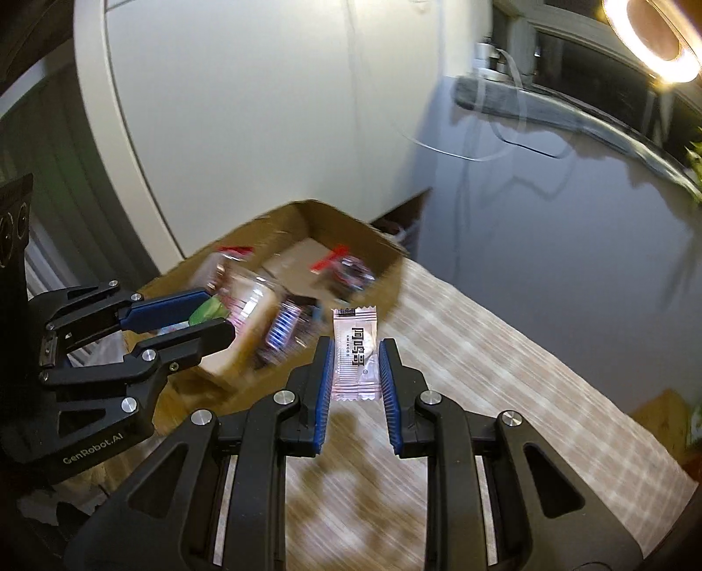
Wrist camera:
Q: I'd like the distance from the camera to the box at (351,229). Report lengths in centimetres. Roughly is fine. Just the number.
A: 29
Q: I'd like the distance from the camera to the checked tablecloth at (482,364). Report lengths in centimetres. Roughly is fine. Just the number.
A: 22
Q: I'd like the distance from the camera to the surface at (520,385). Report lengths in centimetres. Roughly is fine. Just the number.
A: 20
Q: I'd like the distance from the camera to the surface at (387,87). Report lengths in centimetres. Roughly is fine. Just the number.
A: 42
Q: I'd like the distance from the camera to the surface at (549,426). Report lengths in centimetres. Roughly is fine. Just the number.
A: 17
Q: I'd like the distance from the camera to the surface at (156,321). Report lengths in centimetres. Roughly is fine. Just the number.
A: 12
